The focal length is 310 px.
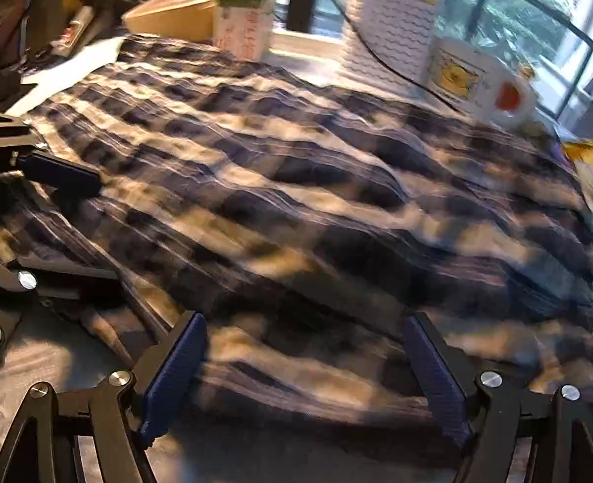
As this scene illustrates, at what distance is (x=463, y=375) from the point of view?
7.0 cm

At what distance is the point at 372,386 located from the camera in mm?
102

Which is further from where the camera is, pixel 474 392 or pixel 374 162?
pixel 374 162

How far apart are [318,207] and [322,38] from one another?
0.328 meters

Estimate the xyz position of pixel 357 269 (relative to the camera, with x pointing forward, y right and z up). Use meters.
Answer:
(0.126, 0.025, -0.012)

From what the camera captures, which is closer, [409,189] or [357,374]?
[357,374]

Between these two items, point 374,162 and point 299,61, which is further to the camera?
point 299,61

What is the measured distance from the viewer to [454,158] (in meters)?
0.177

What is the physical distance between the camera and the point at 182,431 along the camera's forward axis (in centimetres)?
9.5

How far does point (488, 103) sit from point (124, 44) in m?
0.422

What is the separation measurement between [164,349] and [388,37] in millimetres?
334

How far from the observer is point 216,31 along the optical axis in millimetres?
301

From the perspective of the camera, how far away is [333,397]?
0.099 metres

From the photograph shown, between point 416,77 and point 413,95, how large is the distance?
0.023 metres

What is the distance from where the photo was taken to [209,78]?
221 mm

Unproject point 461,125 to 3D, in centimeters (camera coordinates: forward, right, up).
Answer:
(20.2, 12.8, 9.0)

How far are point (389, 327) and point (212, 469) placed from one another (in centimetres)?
9.0

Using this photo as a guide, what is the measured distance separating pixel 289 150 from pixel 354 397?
0.127 metres

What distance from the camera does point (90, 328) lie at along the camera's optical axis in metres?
0.100

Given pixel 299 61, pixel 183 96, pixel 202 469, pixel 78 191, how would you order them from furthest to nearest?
1. pixel 299 61
2. pixel 183 96
3. pixel 78 191
4. pixel 202 469

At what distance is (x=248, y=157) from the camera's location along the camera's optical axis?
0.523ft

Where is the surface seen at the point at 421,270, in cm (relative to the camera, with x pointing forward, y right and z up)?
(12.5, 5.4, -1.3)

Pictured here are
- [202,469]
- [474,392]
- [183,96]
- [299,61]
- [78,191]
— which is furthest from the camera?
[299,61]
